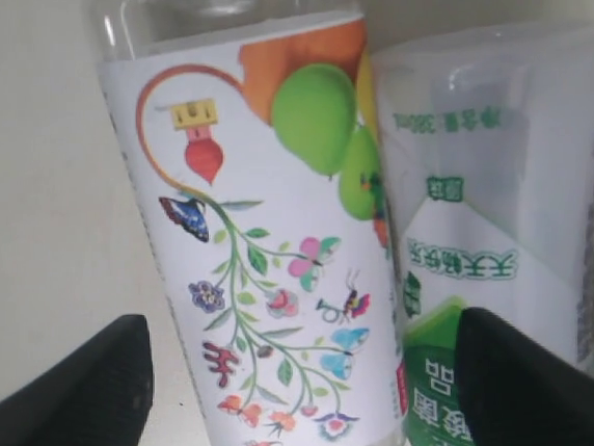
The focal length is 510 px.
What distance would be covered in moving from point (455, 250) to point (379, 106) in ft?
0.133

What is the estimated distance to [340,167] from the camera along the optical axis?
0.112m

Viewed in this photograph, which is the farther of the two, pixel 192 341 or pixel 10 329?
pixel 10 329

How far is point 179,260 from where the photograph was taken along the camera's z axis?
0.116 meters

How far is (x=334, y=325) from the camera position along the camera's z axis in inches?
4.92

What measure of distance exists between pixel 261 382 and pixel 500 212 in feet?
0.231

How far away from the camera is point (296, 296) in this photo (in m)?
0.120

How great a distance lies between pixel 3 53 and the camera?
153 mm

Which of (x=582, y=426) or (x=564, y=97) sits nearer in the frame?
(x=582, y=426)

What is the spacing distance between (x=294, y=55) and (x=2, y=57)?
4.09 inches

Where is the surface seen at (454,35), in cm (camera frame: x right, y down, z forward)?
(5.1, -6.0, 16.4)

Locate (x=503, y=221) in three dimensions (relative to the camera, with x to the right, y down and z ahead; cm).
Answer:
(4.8, 0.0, 12.1)

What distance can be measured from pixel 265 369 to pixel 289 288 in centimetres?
2.3

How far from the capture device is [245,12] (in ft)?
0.512

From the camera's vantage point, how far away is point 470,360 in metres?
0.109

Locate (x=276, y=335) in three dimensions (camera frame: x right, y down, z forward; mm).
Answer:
(-5, 27, 123)

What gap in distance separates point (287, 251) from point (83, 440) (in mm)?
53

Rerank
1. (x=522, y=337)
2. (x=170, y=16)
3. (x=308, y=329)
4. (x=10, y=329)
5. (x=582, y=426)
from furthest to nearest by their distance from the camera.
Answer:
1. (x=10, y=329)
2. (x=170, y=16)
3. (x=308, y=329)
4. (x=522, y=337)
5. (x=582, y=426)

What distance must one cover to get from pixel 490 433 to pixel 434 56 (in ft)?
0.261

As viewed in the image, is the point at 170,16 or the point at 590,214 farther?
the point at 170,16

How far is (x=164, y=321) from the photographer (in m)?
0.194

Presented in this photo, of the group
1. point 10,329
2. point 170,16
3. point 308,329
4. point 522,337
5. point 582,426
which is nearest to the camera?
point 582,426

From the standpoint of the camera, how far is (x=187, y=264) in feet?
0.381
